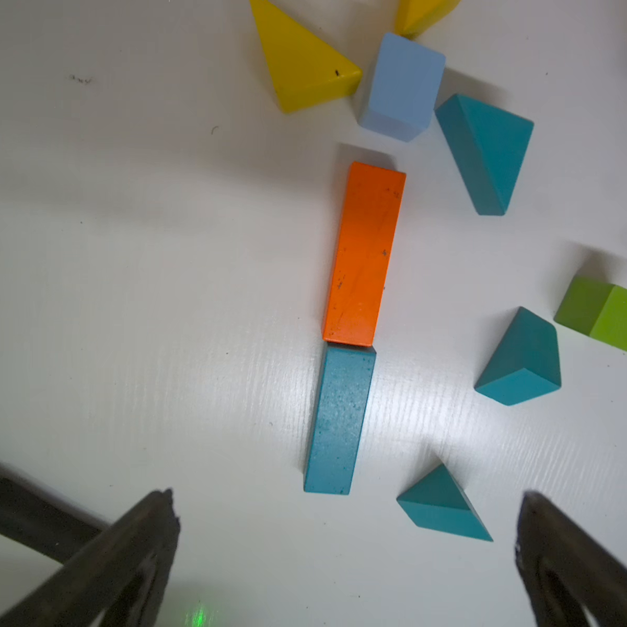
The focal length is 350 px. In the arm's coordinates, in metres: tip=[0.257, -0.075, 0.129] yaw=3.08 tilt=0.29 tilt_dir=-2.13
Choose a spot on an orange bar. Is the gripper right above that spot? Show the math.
Orange bar: at (373, 197)
Going straight down, the gripper lands at: (318, 363)
Offset right in the image ≈ 0.030 m
Offset up in the image ≈ 0.085 m
Image right, in the arm's axes = (cos(yaw), sin(yaw)) = (cos(3.08), sin(3.08)) = (-0.998, 0.062)
Image up, in the arm's axes = (-sin(yaw), cos(yaw)) = (-0.062, -0.998)
Move = offset right × image right + offset up × image up = 0.030 × (-0.998, 0.062) + 0.085 × (-0.062, -0.998) = (-0.035, -0.083) m
Target = tip + move = (0.257, -0.075) + (-0.035, -0.083) = (0.222, -0.158) m
Distance to move = √((-0.035)² + (-0.083)²) = 0.090 m
Lined up (within 0.02 m)? 0.090 ≥ 0.02, so no
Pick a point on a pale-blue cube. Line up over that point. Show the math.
Pale-blue cube: at (397, 92)
Going straight down, the gripper lands at: (318, 363)
Offset right in the image ≈ 0.036 m
Offset up in the image ≈ 0.125 m
Image right, in the arm's axes = (cos(yaw), sin(yaw)) = (cos(3.08), sin(3.08)) = (-0.998, 0.062)
Image up, in the arm's axes = (-sin(yaw), cos(yaw)) = (-0.062, -0.998)
Move = offset right × image right + offset up × image up = 0.036 × (-0.998, 0.062) + 0.125 × (-0.062, -0.998) = (-0.044, -0.123) m
Target = tip + move = (0.257, -0.075) + (-0.044, -0.123) = (0.213, -0.198) m
Distance to move = √((-0.044)² + (-0.123)²) = 0.131 m
Lined up already (within 0.02 m)? 0.131 ≥ 0.02, so no
